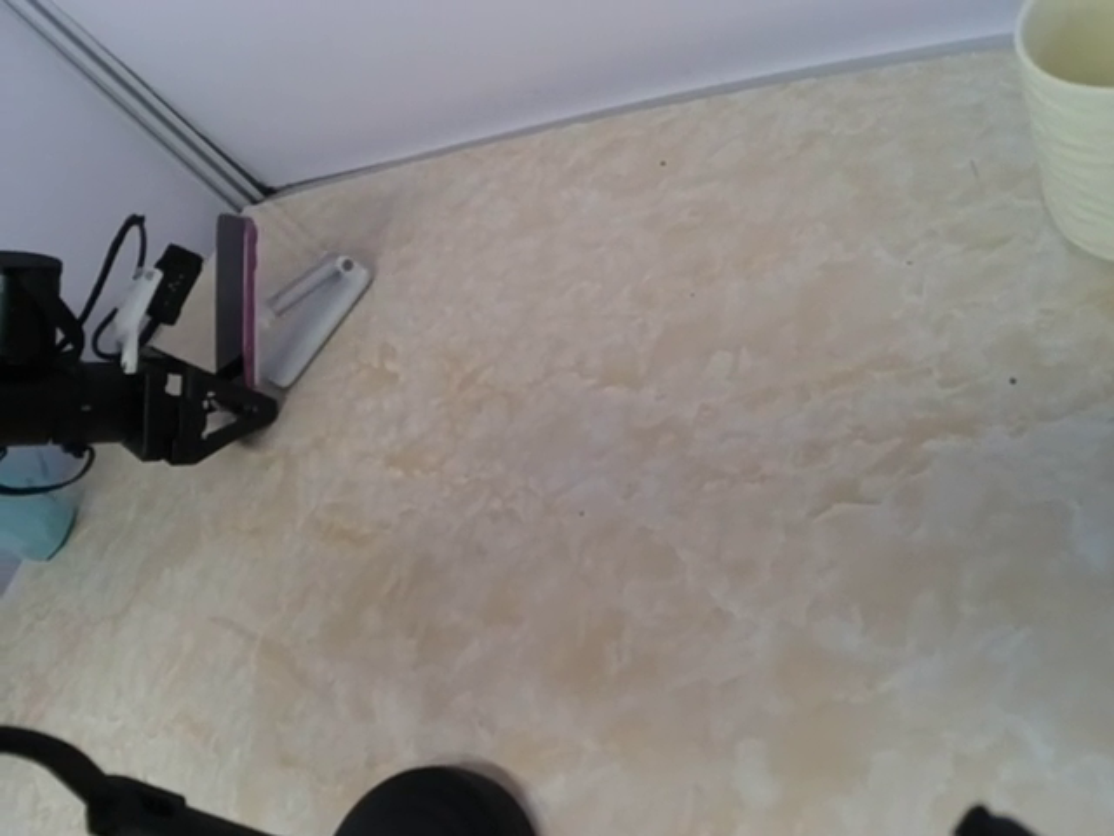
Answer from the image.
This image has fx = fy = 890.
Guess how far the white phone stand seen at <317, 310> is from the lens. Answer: approx. 66.1 cm
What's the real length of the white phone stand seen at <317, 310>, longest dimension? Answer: approx. 11.1 cm
